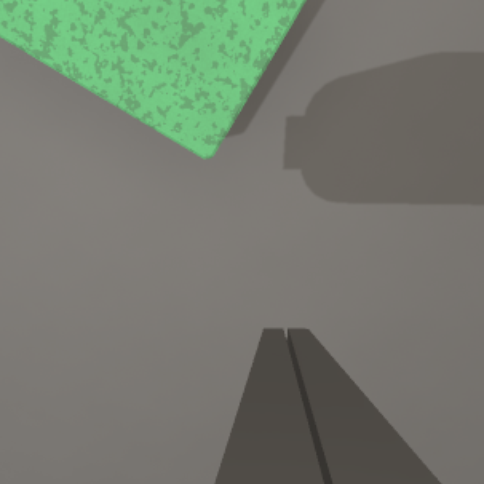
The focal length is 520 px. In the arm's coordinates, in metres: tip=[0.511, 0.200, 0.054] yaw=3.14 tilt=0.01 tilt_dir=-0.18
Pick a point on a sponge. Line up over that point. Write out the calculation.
Sponge: pixel (144, 35)
Spot straight below the gripper: (261, 186)
Error right in the image ≈ -0.039 m
Error up in the image ≈ 0.056 m
Image right, in the arm's axes = (cos(yaw), sin(yaw)) = (cos(3.14), sin(3.14)) = (-1.000, 0.002)
Image up, in the arm's axes = (-sin(yaw), cos(yaw)) = (-0.002, -1.000)
Move = error right × image right + error up × image up = -0.039 × (-1.000, 0.002) + 0.056 × (-0.002, -1.000) = (0.039, -0.056) m
New position = tip + move = (0.511, 0.200) + (0.039, -0.056) = (0.550, 0.144) m
Distance to move = √(0.039² + (-0.056)²) = 0.068 m
Lined up before the move (within 0.02 m)? 0.068 ≥ 0.02, so no
